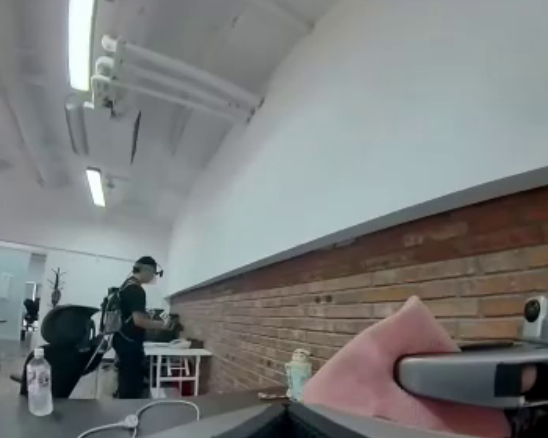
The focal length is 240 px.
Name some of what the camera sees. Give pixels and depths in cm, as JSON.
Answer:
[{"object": "cloth", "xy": [382, 362], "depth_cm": 11.8}]

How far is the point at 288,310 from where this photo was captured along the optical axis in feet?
3.948

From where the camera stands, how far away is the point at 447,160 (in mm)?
591

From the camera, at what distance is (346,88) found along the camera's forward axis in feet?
3.585

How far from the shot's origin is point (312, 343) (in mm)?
980

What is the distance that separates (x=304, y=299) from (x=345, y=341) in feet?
1.086

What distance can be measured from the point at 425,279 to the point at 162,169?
386.8cm

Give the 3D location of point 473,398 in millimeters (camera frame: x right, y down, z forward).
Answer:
(108, 87, 77)

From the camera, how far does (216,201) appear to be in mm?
2481

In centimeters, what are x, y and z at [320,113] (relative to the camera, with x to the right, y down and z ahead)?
(23.0, -55.1, 122.5)

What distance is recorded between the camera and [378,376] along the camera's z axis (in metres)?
0.114

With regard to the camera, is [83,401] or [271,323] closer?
[83,401]

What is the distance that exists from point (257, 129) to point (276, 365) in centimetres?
178.1

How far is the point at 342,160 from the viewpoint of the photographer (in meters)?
0.973

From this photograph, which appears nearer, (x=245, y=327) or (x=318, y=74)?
(x=318, y=74)

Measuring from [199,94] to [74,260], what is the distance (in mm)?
4660

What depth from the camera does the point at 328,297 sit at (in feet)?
3.249

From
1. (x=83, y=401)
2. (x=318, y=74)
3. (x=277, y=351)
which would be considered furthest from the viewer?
(x=318, y=74)
